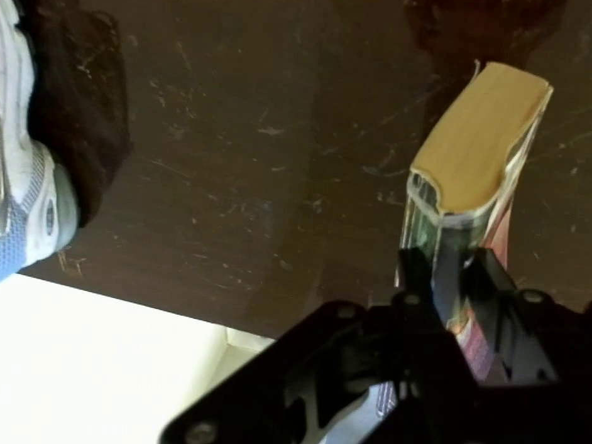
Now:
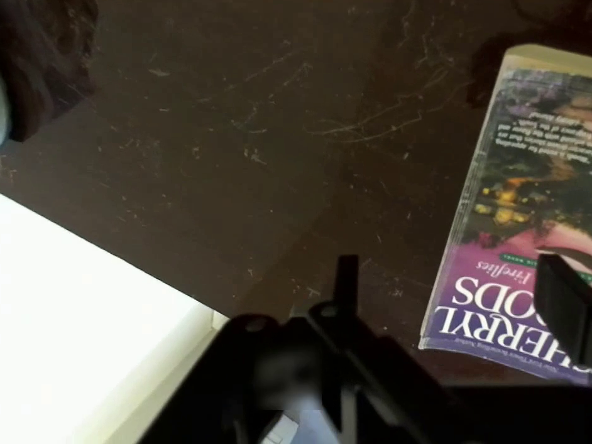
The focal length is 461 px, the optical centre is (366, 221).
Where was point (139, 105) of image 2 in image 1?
[245, 169]
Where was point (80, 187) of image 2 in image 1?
[168, 263]
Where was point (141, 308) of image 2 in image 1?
[160, 345]
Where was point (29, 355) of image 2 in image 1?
[64, 423]
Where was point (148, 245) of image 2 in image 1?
[254, 306]
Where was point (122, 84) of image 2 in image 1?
[223, 151]
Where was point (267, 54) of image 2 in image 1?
[412, 95]
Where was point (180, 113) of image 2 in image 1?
[298, 171]
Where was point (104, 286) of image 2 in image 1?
[121, 334]
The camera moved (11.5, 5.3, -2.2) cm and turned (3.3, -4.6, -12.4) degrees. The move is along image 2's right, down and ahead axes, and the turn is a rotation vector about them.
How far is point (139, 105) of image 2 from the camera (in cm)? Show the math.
Same point in image 1: (245, 169)
Lens distortion: small
Without the rotation = (245, 169) rotated by (-3.3, 4.6, 12.4) degrees = (295, 176)
Shift in x = 295 - 139 = 156 px
Pixels from centre = 295 - 366 = -71 px
Depth = (focal length · move right - pixels from centre · move ahead) / shift = (461 · 11.5 - (-71) · (-2.2)) / 156 = (5301.5 - 156.2) / 156 = 5145.3 / 156 = 33.0 cm
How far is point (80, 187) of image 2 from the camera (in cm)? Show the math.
Same point in image 1: (168, 263)
Lens distortion: small
Without the rotation = (168, 263) rotated by (-3.3, 4.6, 12.4) degrees = (202, 249)
Shift in x = 202 - 80 = 122 px
Pixels from centre = 202 - 366 = -164 px
Depth = (focal length · move right - pixels from centre · move ahead) / shift = (461 · 11.5 - (-164) · (-2.2)) / 122 = (5301.5 - 360.8) / 122 = 4940.7 / 122 = 40.5 cm
